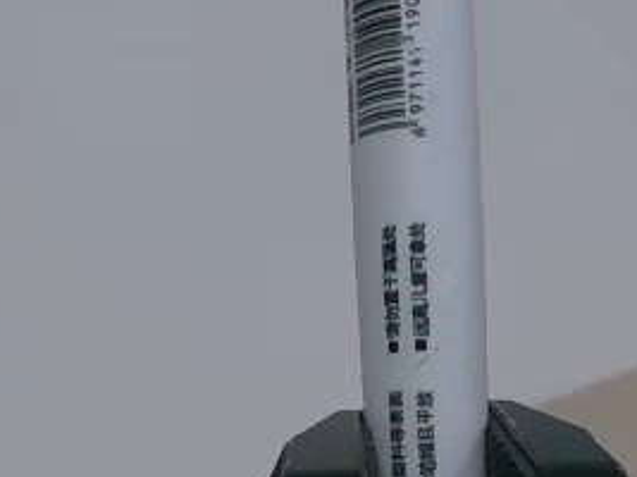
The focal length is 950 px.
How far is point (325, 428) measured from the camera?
86 millimetres

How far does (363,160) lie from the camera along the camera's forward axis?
0.09 meters

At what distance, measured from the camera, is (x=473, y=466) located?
0.289 ft

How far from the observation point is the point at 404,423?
88 mm

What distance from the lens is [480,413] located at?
89 millimetres

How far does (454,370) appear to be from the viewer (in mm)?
88

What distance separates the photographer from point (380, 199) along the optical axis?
0.299 feet

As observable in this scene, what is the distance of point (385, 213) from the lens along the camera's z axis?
0.09m

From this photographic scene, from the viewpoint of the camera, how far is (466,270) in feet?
0.30
